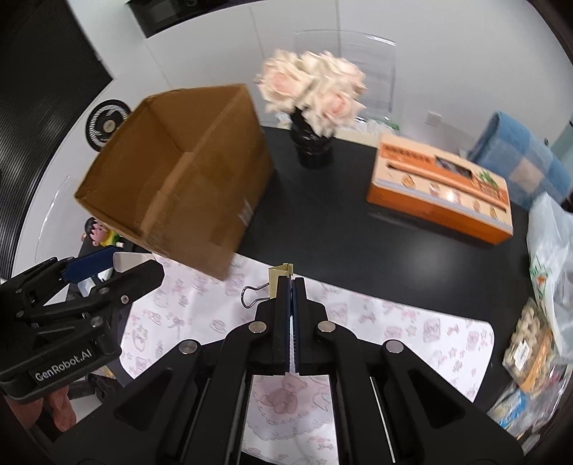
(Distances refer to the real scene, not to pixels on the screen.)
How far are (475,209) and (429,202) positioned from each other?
104 millimetres

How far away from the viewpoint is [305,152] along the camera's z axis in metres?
0.421

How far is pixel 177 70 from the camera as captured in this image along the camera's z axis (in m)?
0.876

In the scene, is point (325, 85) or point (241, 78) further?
point (241, 78)

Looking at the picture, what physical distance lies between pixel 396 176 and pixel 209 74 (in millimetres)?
1161

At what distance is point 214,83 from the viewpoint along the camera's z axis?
1014 millimetres

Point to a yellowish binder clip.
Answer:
(273, 277)

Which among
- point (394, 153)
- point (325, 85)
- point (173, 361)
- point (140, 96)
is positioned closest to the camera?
point (173, 361)

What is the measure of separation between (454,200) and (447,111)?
973 mm

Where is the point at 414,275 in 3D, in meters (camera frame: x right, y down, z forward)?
(0.223, 0.080, 0.333)

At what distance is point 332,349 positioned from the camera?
69 millimetres

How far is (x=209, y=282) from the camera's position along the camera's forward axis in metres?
0.409

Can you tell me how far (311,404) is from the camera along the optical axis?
29.3 centimetres

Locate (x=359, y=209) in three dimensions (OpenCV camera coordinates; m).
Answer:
(0.136, -0.039, 0.400)

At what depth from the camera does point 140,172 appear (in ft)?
1.408

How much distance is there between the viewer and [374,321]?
32.5 cm

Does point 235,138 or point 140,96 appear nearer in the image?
point 235,138

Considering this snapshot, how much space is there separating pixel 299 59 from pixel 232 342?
381mm
